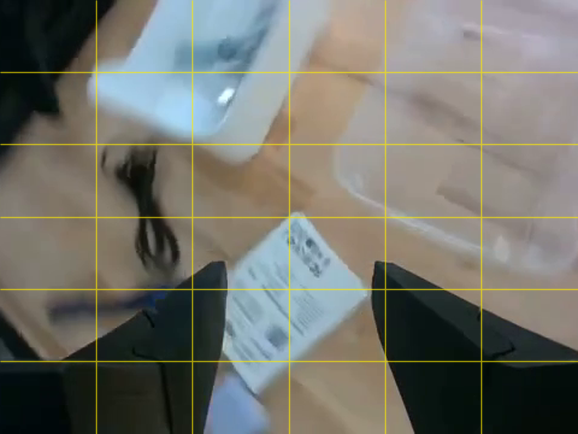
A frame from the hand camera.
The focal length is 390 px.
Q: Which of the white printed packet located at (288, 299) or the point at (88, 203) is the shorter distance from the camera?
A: white printed packet located at (288, 299)
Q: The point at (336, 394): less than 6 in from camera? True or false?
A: False
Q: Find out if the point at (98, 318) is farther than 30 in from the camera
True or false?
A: False
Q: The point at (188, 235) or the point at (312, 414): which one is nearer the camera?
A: point at (312, 414)
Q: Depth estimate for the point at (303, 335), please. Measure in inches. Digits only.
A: 11.0
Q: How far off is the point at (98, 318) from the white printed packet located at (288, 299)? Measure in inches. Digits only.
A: 7.5
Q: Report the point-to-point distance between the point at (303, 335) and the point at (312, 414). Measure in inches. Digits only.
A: 2.5
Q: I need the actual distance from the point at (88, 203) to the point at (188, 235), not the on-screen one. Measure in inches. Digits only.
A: 4.9
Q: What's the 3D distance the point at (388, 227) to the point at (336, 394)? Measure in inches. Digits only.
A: 5.2
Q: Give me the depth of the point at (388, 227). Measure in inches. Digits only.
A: 12.1
